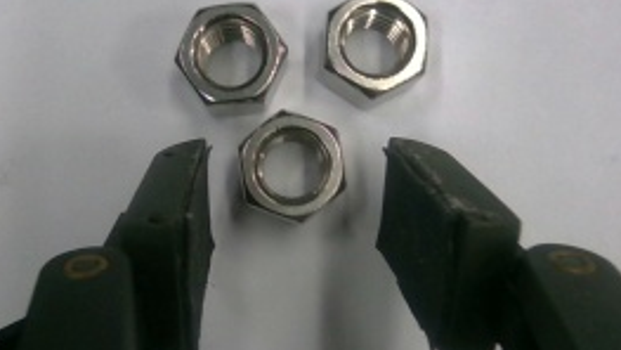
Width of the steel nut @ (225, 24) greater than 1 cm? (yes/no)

Yes.

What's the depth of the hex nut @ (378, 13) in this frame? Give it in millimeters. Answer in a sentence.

From the viewpoint of this photo, the hex nut @ (378, 13) is 107 mm away.

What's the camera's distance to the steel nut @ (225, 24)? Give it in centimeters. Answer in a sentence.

The steel nut @ (225, 24) has a depth from the camera of 10.7 cm.

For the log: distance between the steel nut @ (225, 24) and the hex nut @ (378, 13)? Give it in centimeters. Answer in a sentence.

A straight line from the steel nut @ (225, 24) to the hex nut @ (378, 13) would be 3.2 cm long.

